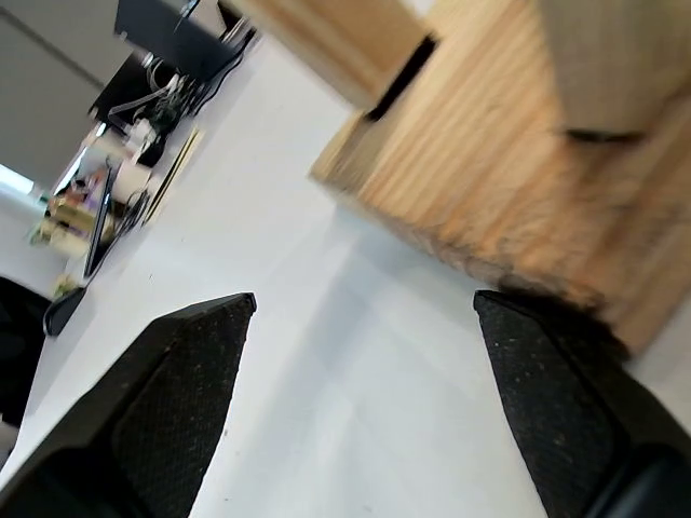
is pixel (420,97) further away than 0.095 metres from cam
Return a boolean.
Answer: True
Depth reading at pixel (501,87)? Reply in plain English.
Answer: I'd estimate 0.101 metres.
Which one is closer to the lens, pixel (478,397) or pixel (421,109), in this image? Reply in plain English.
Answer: The closer one is pixel (478,397).
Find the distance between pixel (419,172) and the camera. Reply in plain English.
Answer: Roughly 0.111 metres.
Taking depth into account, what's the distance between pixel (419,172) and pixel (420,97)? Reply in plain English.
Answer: Roughly 0.043 metres in a straight line.
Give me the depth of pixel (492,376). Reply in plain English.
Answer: 0.089 metres.
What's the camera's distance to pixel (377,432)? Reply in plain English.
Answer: Roughly 0.104 metres.
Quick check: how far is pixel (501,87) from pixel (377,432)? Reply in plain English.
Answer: The distance is about 0.114 metres.
